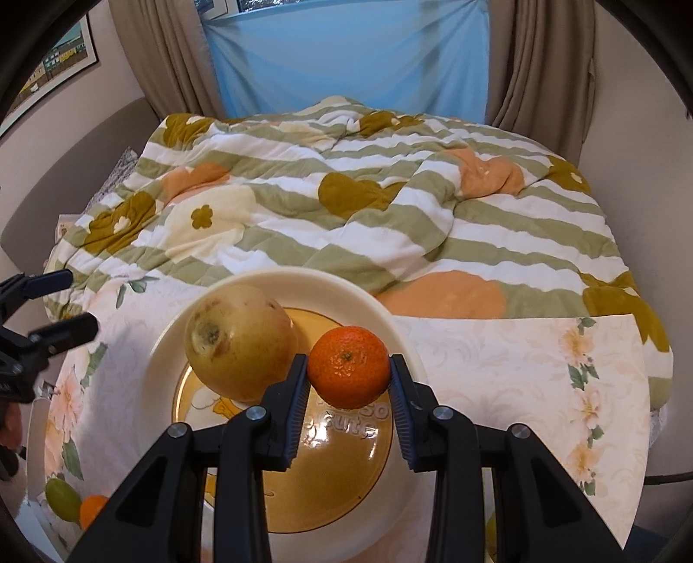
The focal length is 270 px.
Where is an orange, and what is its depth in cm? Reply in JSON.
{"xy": [350, 360], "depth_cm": 10.1}
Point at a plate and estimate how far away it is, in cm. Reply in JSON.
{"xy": [345, 489], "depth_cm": 12.8}
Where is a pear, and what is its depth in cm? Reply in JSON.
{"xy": [241, 341], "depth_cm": 12.7}
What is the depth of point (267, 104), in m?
1.085
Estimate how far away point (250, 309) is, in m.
0.137
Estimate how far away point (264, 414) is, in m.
0.073
